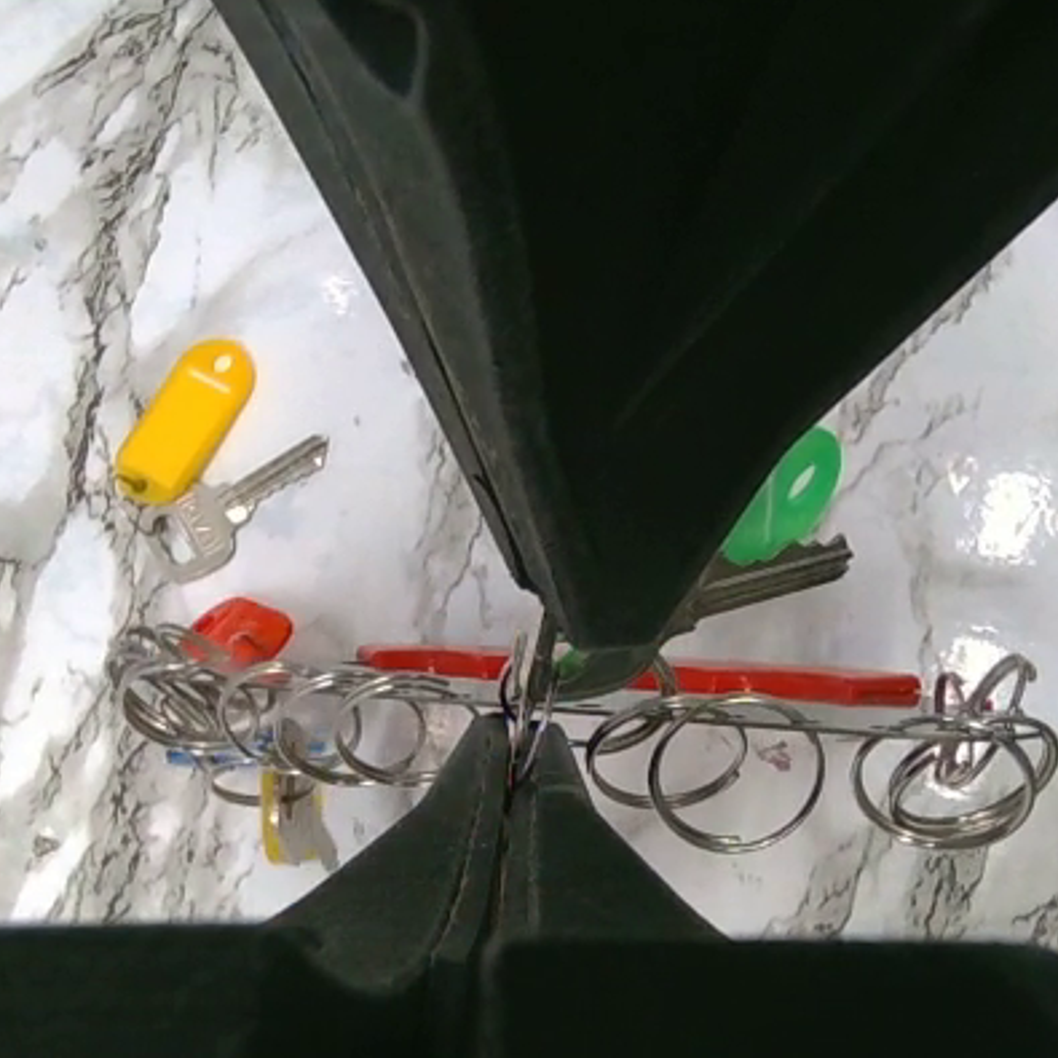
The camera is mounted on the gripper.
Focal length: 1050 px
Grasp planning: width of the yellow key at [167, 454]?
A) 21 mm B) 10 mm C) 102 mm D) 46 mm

A) 21 mm

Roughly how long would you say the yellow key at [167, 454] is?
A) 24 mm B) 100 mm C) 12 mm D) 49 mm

D) 49 mm

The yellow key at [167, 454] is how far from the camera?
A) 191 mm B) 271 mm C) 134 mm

B) 271 mm

